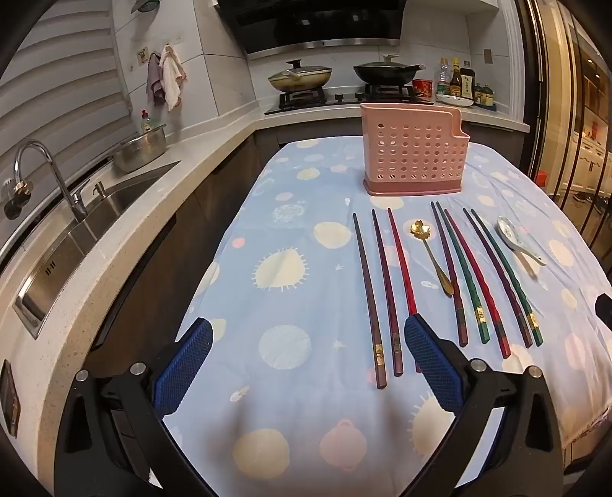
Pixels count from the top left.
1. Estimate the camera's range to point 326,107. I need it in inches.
Somewhere near 32.8 inches.
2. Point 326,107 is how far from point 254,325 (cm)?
Close to 90.0 centimeters.
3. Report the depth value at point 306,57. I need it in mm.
1056 millimeters from the camera.
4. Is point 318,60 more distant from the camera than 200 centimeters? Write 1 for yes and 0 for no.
0
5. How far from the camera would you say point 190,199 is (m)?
The depth is 0.477 meters.
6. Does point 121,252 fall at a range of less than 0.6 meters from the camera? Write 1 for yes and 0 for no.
1
